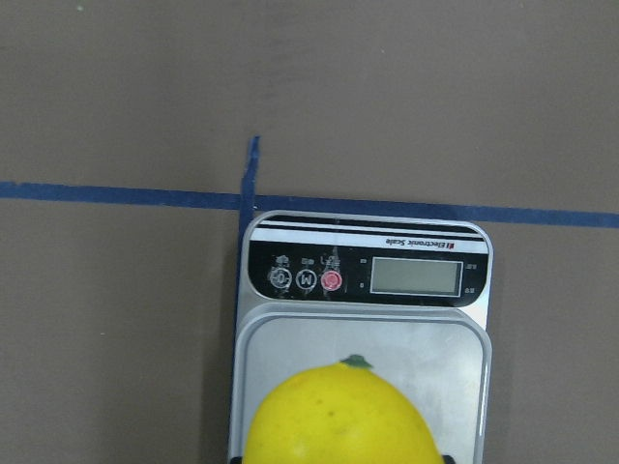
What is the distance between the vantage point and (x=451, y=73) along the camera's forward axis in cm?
27.6

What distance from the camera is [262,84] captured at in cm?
26.8

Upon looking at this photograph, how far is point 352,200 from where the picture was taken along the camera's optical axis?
27.8 cm

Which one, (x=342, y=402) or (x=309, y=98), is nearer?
(x=342, y=402)

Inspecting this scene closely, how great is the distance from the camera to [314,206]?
276 millimetres

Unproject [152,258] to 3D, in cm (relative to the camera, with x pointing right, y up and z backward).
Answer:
(-9.5, -1.5, -27.1)

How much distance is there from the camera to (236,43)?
10.44 inches

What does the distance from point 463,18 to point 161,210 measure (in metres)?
0.22

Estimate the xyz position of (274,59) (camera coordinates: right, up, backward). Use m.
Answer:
(-0.021, 0.104, -0.268)

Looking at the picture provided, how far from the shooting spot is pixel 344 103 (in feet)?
0.90

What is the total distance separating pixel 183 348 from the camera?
277 millimetres

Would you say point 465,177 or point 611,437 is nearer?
point 465,177

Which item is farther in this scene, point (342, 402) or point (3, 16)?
point (3, 16)

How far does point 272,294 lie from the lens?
0.845ft

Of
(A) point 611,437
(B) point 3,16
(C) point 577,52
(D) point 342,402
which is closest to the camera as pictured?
(D) point 342,402

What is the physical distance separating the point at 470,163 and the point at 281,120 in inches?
4.75

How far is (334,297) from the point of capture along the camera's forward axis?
25.9cm

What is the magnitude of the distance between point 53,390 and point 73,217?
0.11m

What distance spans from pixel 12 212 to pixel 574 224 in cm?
34.7

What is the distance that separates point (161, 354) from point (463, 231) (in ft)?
0.65

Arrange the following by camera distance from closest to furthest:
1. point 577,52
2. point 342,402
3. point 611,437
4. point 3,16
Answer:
point 342,402, point 3,16, point 577,52, point 611,437

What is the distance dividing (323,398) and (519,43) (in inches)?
9.96

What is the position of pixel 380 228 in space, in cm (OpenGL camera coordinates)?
(4.1, 0.3, -26.0)
